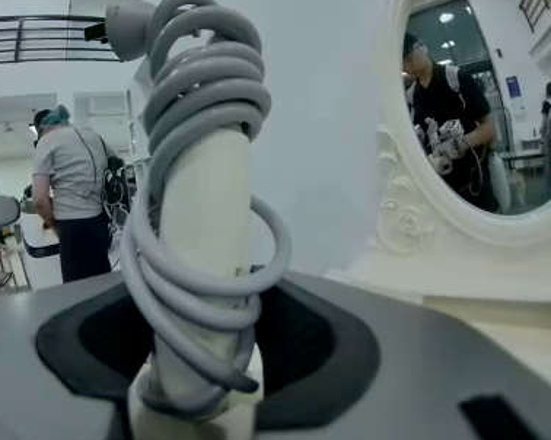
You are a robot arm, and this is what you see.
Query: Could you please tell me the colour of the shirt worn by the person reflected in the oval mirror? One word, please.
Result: Black
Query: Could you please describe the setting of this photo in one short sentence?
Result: It is an indoor space with pale walls and a dark railing higher up.
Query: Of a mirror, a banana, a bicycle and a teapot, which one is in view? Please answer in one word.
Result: Mirror
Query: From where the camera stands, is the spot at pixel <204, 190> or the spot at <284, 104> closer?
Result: The spot at pixel <204, 190>.
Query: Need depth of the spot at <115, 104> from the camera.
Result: 252.3cm.
